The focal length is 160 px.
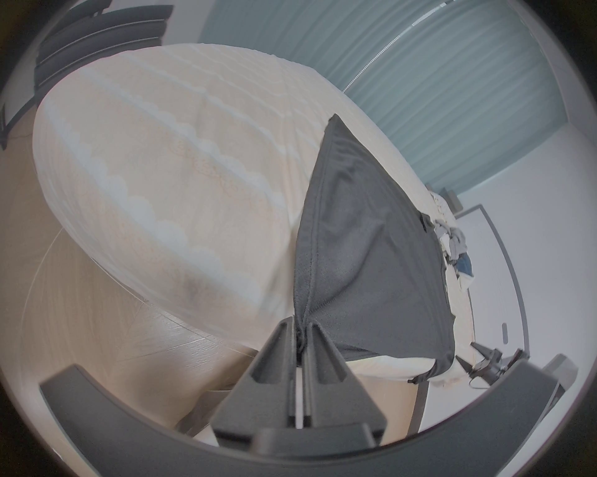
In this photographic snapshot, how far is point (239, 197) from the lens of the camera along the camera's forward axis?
12.0 cm

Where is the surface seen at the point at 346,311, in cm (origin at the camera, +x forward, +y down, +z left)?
(13.7, 6.6, -4.5)

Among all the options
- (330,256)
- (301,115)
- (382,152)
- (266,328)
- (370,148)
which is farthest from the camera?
(382,152)

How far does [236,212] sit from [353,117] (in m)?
0.68

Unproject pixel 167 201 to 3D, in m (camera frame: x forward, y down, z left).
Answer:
(0.088, -0.025, 0.086)

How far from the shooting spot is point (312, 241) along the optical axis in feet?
0.45

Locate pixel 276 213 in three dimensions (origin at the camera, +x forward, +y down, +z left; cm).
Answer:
(13.5, -2.2, 1.8)

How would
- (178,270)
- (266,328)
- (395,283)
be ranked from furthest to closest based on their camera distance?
(395,283) > (266,328) > (178,270)

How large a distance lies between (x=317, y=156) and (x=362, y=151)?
167mm

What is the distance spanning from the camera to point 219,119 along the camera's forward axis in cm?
13.7

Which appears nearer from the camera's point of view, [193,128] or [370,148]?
[193,128]

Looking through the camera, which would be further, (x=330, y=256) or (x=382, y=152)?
(x=382, y=152)

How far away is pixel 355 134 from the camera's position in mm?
406

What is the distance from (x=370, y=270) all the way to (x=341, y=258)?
0.06 meters

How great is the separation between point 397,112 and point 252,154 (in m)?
1.68

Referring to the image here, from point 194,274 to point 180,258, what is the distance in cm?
1.4

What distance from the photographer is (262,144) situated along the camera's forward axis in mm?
158

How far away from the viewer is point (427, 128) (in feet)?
3.46

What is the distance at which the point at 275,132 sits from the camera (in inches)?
7.13

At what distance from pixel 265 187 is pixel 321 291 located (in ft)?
0.33

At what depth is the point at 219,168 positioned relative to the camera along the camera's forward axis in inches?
4.62

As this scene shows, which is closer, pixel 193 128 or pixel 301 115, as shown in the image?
pixel 193 128

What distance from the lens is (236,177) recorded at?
12.4 centimetres
